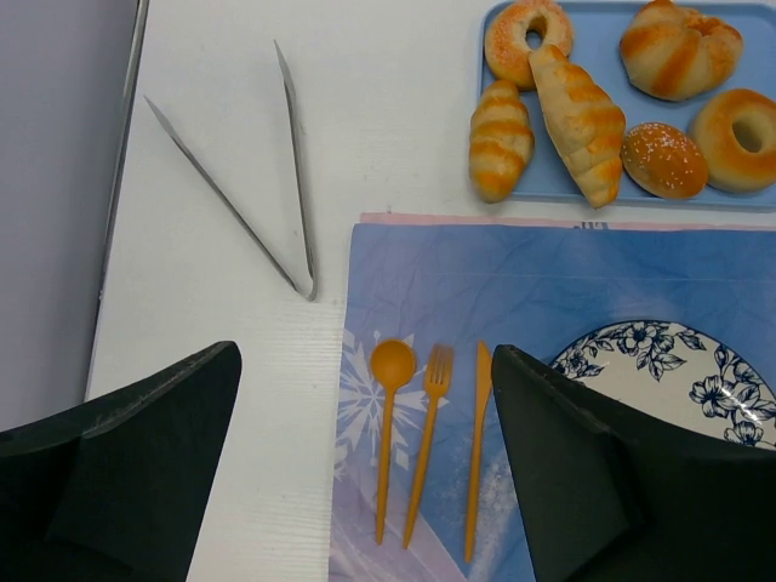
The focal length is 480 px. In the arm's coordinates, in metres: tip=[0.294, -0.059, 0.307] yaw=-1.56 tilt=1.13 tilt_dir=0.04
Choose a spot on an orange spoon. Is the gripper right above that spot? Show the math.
Orange spoon: at (392, 363)
Where the gripper would land: (394, 395)
Gap right in the image ≈ -0.003 m
Gap up in the image ≈ 0.029 m
Image right, in the arm's axes = (cos(yaw), sin(yaw)) = (cos(-1.56), sin(-1.56)) = (0.011, -1.000)
Image up, in the arm's axes = (-sin(yaw), cos(yaw)) = (1.000, 0.011)
Move = gap right × image right + gap up × image up = -0.003 × (0.011, -1.000) + 0.029 × (1.000, 0.011) = (0.029, 0.003) m
Goal = tip + move = (0.294, -0.059) + (0.029, 0.003) = (0.323, -0.056) m
Distance to move = √(0.029² + 0.003²) = 0.029 m
Lined up (within 0.02 m)? 0.029 ≥ 0.02, so no
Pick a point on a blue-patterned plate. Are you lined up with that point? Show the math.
Blue-patterned plate: at (663, 369)
Where the gripper would land: (394, 395)
Gap right in the image ≈ 0.235 m
Gap up in the image ≈ 0.021 m
Image right, in the arm's axes = (cos(yaw), sin(yaw)) = (cos(-1.56), sin(-1.56)) = (0.011, -1.000)
Image up, in the arm's axes = (-sin(yaw), cos(yaw)) = (1.000, 0.011)
Move = gap right × image right + gap up × image up = 0.235 × (0.011, -1.000) + 0.021 × (1.000, 0.011) = (0.024, -0.235) m
Goal = tip + move = (0.294, -0.059) + (0.024, -0.235) = (0.318, -0.294) m
Distance to move = √(0.024² + (-0.235)²) = 0.236 m
Lined up (within 0.02 m)? 0.236 ≥ 0.02, so no
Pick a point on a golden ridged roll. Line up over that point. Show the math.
Golden ridged roll: at (502, 136)
Where the gripper would land: (394, 395)
Gap right in the image ≈ 0.099 m
Gap up in the image ≈ 0.228 m
Image right, in the arm's axes = (cos(yaw), sin(yaw)) = (cos(-1.56), sin(-1.56)) = (0.011, -1.000)
Image up, in the arm's axes = (-sin(yaw), cos(yaw)) = (1.000, 0.011)
Move = gap right × image right + gap up × image up = 0.099 × (0.011, -1.000) + 0.228 × (1.000, 0.011) = (0.229, -0.096) m
Goal = tip + move = (0.294, -0.059) + (0.229, -0.096) = (0.523, -0.155) m
Distance to move = √(0.229² + (-0.096)²) = 0.248 m
Lined up before moving (within 0.02 m)? 0.248 ≥ 0.02, so no
